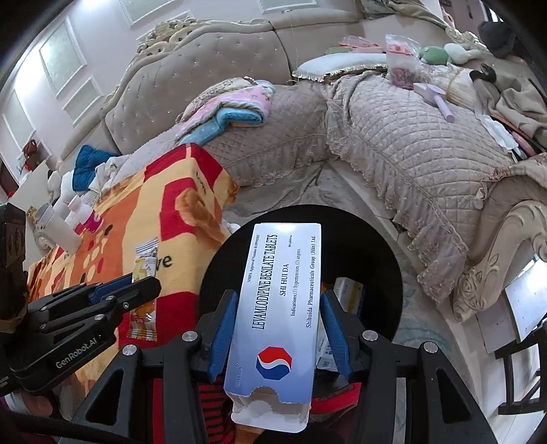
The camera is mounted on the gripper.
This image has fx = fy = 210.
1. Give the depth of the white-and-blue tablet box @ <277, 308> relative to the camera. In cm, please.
Approximately 10.9 centimeters.
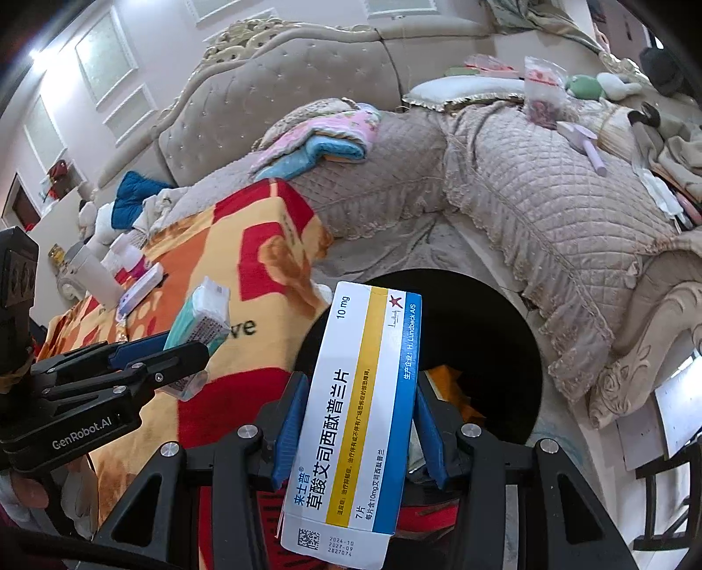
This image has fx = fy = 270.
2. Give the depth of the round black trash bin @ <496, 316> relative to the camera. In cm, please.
Approximately 21.4 centimeters.
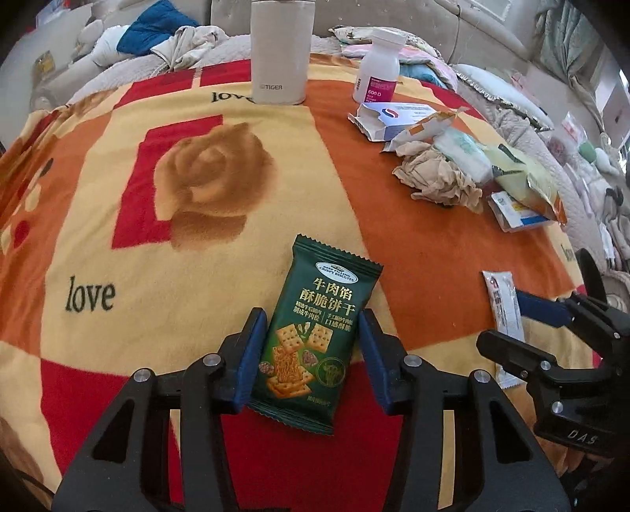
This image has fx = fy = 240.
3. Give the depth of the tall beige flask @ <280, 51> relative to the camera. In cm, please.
Approximately 17.1 centimeters.
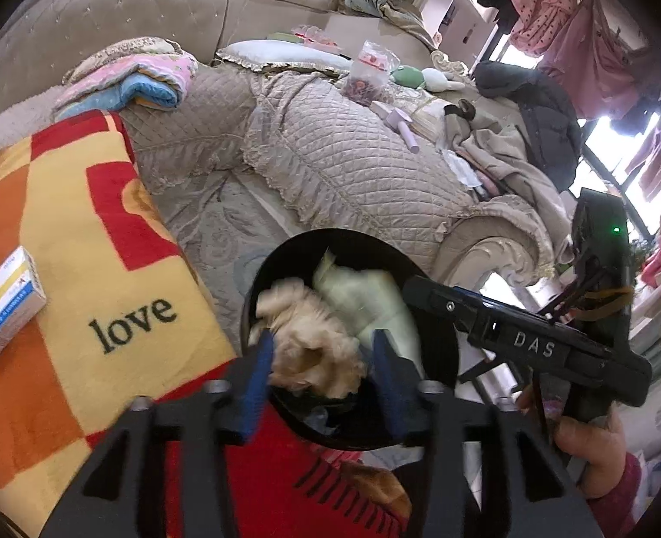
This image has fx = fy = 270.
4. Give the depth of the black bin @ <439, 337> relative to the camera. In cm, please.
Approximately 25.1 centimeters.
